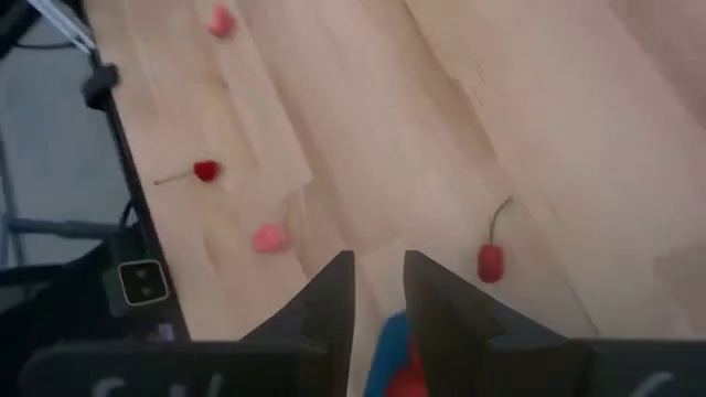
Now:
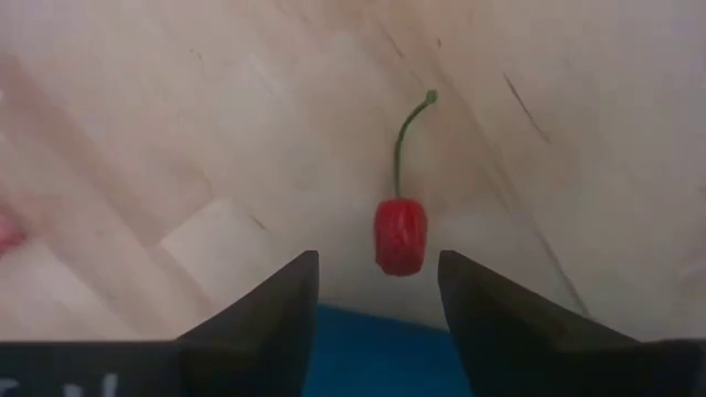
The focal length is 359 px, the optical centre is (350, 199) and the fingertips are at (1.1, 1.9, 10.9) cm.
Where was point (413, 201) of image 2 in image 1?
[498, 247]
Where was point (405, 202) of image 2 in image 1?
[494, 247]
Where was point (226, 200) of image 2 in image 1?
[403, 238]
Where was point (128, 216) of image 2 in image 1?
[348, 242]
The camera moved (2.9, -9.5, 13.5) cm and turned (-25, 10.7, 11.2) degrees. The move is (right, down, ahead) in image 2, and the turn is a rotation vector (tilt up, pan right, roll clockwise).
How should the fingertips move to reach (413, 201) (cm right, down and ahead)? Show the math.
Same point in image 1: (498, 247)
Lens distortion: small
Without the rotation = (498, 247) rotated by (25, -10.7, -11.2) degrees = (420, 65)
Disparity in y = 65 - 201 = -136 px
Pixels from centre = 65 - 199 = -134 px
Depth = (focal length * move down - pixels from centre * move ahead) / disparity = (359 * (-9.5) - (-134) * 13.5) / (-136) = (-3410.5 - (-1809)) / (-136) = -1601.5 / (-136) = 11.8 cm
Right of the camera = (x - centre x) * depth / focal length = (413 - 350) * 11.8 / 359 = 2.1 cm
Down from the camera = (y - centre y) * depth / focal length = (201 - 199) * 11.8 / 359 = 0.1 cm
From the fingertips = (right, down, depth) - fingertips = (2.1, 0.1, 11.8) - (1.1, 1.9, 10.9) = (1.0, -1.8, 0.9) cm
Between the fingers? maybe
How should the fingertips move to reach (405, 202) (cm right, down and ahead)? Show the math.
Same point in image 1: (494, 247)
Lens distortion: small
Without the rotation = (494, 247) rotated by (25, -10.7, -11.2) degrees = (417, 66)
Disparity in y = 66 - 202 = -136 px
Pixels from centre = 66 - 199 = -133 px
Depth = (focal length * move down - pixels from centre * move ahead) / disparity = (359 * (-9.5) - (-133) * 13.5) / (-136) = (-3410.5 - (-1795.5)) / (-136) = -1615 / (-136) = 11.9 cm
Right of the camera = (x - centre x) * depth / focal length = (405 - 350) * 11.9 / 359 = 1.8 cm
Down from the camera = (y - centre y) * depth / focal length = (202 - 199) * 11.9 / 359 = 0.1 cm
From the fingertips = (right, down, depth) - fingertips = (1.8, 0.1, 11.9) - (1.1, 1.9, 10.9) = (0.7, -1.8, 1.0) cm
Between the fingers? maybe
